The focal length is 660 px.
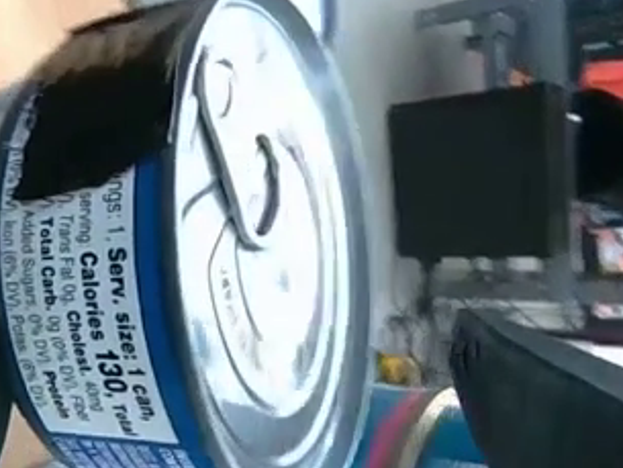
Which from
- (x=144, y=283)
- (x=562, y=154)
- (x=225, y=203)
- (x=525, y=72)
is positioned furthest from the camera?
(x=525, y=72)

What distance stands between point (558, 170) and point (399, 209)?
539 millimetres

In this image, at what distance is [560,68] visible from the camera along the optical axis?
2.695m

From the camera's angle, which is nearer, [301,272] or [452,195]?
[301,272]

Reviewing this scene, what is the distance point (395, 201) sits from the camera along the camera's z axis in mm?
2581

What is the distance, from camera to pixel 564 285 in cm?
249.9

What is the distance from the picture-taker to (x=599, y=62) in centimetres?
279.0

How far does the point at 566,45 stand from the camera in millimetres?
2726

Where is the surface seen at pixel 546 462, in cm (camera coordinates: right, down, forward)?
(2.9, 2.9, 9.1)

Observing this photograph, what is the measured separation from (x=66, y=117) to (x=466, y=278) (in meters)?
2.743

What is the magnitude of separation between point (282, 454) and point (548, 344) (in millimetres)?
45

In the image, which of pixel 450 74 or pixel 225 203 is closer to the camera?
pixel 225 203

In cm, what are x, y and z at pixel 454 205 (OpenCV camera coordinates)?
(48.6, -10.1, 247.2)

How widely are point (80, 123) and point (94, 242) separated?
18 mm

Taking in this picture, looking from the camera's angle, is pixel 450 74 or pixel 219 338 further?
pixel 450 74

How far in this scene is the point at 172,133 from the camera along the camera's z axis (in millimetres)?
87

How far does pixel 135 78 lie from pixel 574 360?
0.069m

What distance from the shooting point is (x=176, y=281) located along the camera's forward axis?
85mm

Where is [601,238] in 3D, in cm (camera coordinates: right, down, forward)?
(111.5, 1.6, 286.0)

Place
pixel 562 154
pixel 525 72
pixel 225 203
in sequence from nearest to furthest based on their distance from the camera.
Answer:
pixel 225 203, pixel 562 154, pixel 525 72

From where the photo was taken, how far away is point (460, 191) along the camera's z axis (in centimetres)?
246.1

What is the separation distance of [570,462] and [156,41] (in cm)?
7.8

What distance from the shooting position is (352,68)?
2357mm
